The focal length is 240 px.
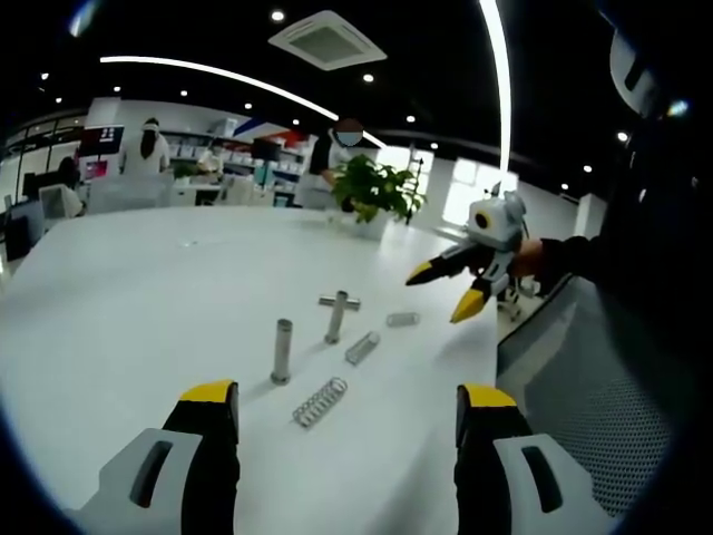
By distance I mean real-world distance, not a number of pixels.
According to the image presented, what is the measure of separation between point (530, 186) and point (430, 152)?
2317mm

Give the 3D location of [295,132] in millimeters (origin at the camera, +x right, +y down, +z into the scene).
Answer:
(-1287, -3151, 4378)

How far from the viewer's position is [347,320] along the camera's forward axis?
0.995ft

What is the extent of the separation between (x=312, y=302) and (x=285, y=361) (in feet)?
0.529

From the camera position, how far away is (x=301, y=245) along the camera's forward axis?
0.611 meters

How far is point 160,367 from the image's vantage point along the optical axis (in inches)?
5.44

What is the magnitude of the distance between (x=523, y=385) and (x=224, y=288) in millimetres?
413

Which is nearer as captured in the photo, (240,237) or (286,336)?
(286,336)

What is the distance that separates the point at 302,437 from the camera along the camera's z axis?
13.3 cm

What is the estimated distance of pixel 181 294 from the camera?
0.248m

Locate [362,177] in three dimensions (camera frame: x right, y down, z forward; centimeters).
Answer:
(3.1, -36.7, 83.2)

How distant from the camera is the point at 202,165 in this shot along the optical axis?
286.9 cm

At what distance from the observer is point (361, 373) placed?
0.698 feet

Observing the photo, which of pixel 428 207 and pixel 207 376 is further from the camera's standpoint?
pixel 428 207

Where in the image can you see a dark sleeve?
(578,255)

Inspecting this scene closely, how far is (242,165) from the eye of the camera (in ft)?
12.446

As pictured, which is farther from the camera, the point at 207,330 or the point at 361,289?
the point at 361,289

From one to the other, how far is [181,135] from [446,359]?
15.787ft
